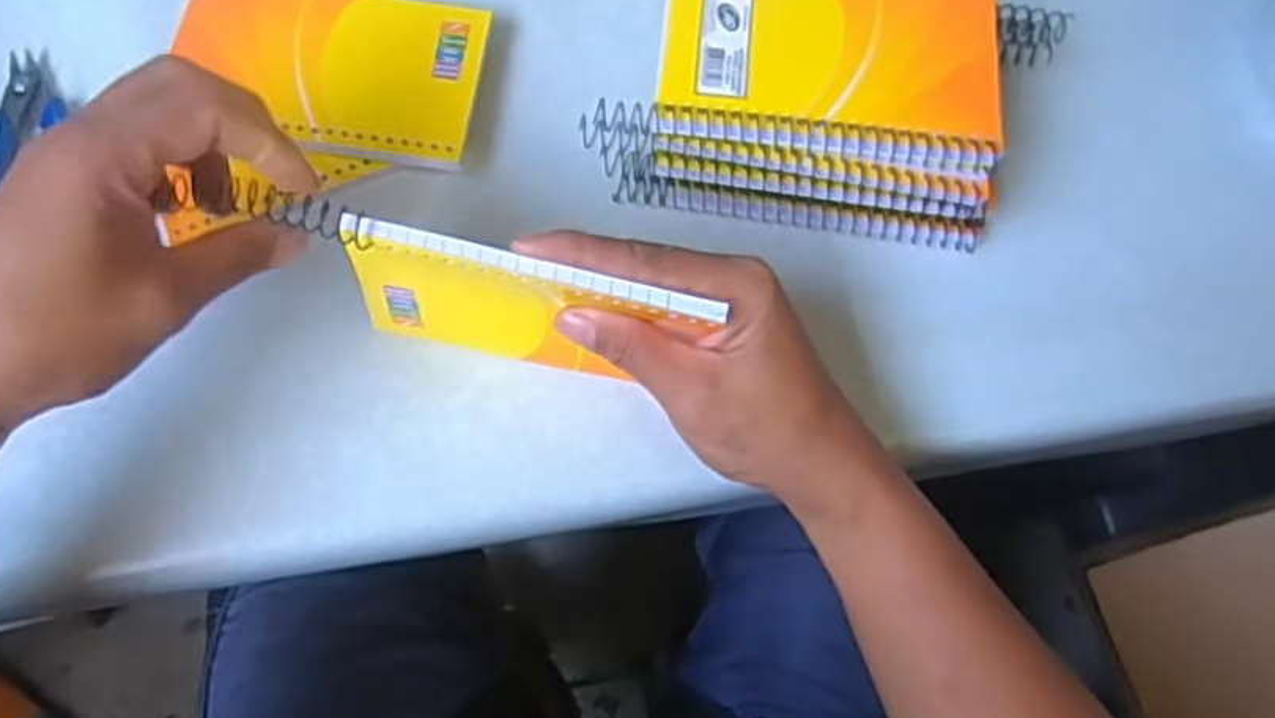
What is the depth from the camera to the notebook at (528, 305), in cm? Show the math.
Edges: (341, 233), (725, 325)
Actual size across the view ~ 14.2 cm
Apparent size = sqrt((725 - 341)**2 + (325 - 233)**2) = 395 px
Focal length ~ 930 px
Distance = focal length * actual size / apparent size = 930 * 14.2 / 395 = 33.4 cm
